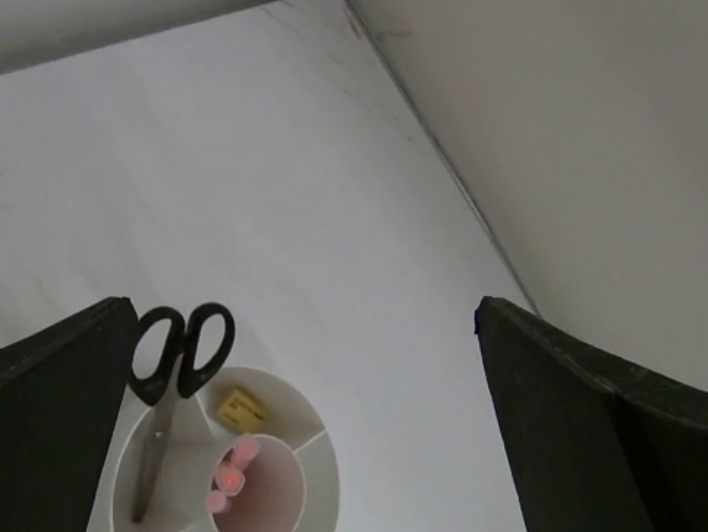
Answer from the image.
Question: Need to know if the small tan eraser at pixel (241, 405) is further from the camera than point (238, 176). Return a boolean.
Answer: false

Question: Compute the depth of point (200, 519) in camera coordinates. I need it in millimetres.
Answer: around 297mm

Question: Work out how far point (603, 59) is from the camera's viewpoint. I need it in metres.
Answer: around 0.572m

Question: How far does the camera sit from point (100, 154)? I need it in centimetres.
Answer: around 43.4cm

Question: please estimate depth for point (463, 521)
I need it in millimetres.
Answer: around 563mm

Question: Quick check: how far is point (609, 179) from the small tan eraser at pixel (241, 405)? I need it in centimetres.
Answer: around 46.2cm

